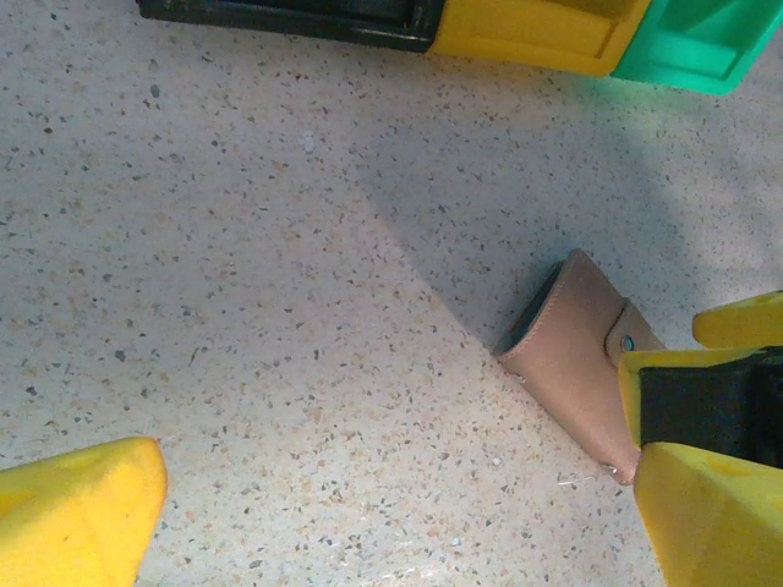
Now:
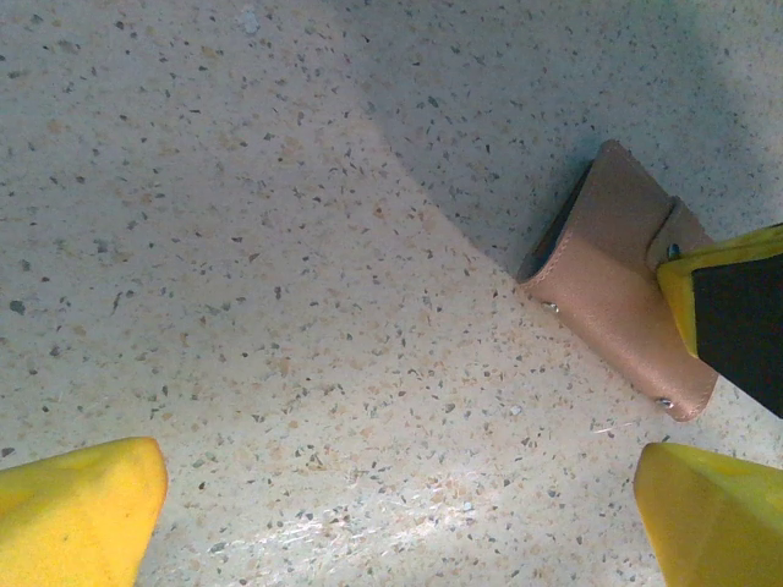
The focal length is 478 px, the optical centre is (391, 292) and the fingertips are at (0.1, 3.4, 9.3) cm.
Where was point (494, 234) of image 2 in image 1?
[485, 315]
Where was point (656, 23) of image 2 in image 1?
[613, 153]
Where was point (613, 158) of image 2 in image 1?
[579, 262]
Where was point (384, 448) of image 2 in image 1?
[392, 487]
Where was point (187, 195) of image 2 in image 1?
[253, 273]
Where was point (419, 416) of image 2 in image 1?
[420, 461]
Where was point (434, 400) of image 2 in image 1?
[433, 449]
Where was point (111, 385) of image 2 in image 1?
[184, 422]
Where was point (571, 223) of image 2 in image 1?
[545, 308]
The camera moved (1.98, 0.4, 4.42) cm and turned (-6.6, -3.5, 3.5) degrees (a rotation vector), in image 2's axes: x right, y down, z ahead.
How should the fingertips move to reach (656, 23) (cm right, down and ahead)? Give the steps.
In image 1: (613, 153)
Lens distortion: small
Without the rotation = (613, 153) rotated by (6.6, 3.5, -3.5) degrees = (649, 70)
Shift in y = 70 − 23 = 47 px
Pixels from centre = 70 − 292 = -222 px
Depth = (focal length × move down − pixels from centre × move ahead) / shift = (478 × 0.4 − (-222) × 4.42) / 47 = (191.2 − (-981.24)) / 47 = 1172.44 / 47 = 24.9 cm
Right of the camera ≈ 14.0 cm
Down from the camera ≈ -14.2 cm
Offset = (right, down, depth) − fingertips = (14.0, -14.2, 24.9) − (0.1, 3.4, 9.3) = (13.9, -17.6, 15.6) cm
Would closing now pinch that exact spot? no
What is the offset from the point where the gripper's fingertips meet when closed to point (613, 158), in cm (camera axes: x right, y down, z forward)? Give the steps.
In image 1: (579, 262)
Lens distortion: small
Without the rotation = (579, 262) rotated by (6.6, 3.5, -3.5) degrees = (613, 192)
Shift in y = 192 − 158 = 34 px
Pixels from centre = 192 − 292 = -100 px
Depth = (focal length × move down − pixels from centre × move ahead) / shift = (478 × 0.4 − (-100) × 4.42) / 34 = (191.2 − (-442)) / 34 = 633.2 / 34 = 18.6 cm
Right of the camera = (x − centre x) × depth / focal length = (613 − 391) × 18.6 / 478 = 8.6 cm
Down from the camera = (y − centre y) × depth / focal length = (158 − 292) × 18.6 / 478 = -5.2 cm
Offset = (right, down, depth) − fingertips = (8.6, -5.2, 18.6) − (0.1, 3.4, 9.3) = (8.5, -8.6, 9.3) cm
Would closing now pinch that exact spot? no
